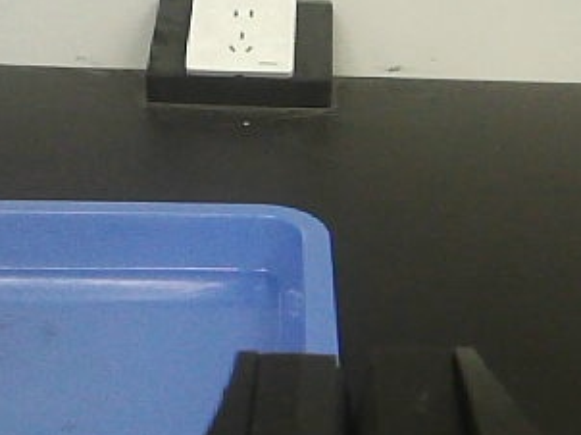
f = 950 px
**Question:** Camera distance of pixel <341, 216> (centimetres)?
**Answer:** 59 centimetres

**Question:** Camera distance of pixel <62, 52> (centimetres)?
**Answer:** 84 centimetres

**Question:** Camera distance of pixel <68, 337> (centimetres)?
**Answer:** 46 centimetres

